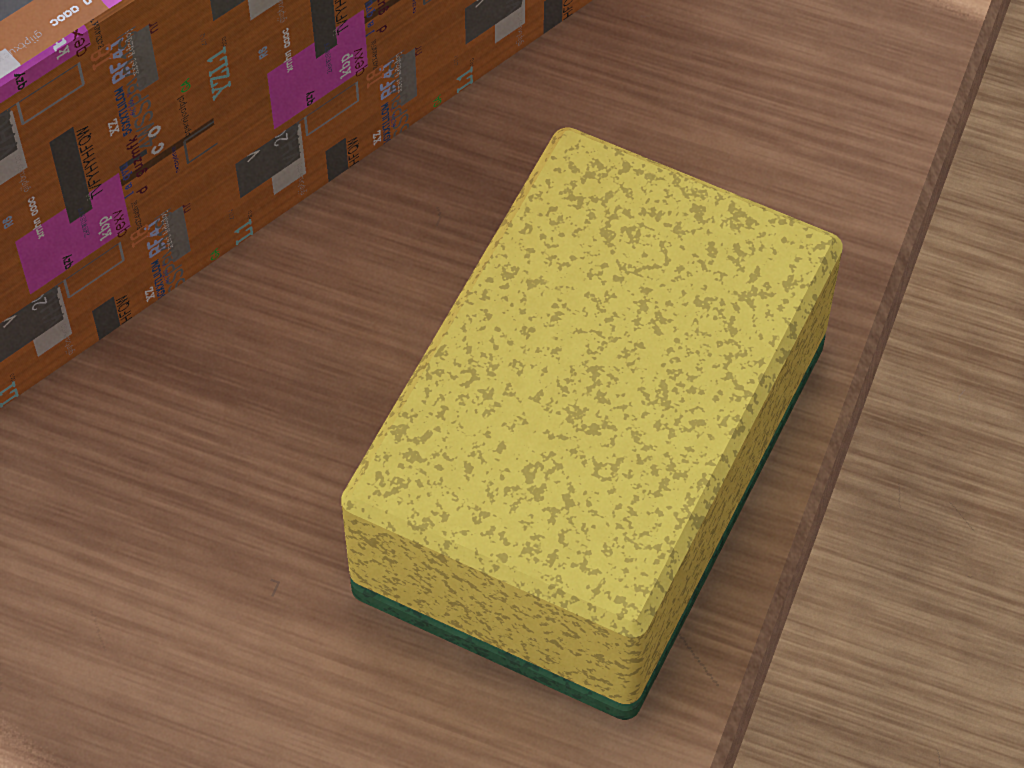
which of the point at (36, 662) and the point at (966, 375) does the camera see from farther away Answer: point at (966, 375)
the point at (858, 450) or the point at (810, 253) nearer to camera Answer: point at (810, 253)
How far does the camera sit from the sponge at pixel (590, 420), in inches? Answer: 19
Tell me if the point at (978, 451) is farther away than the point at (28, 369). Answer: yes
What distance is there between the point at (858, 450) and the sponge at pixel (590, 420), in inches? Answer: 36
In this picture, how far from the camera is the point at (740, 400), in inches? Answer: 19
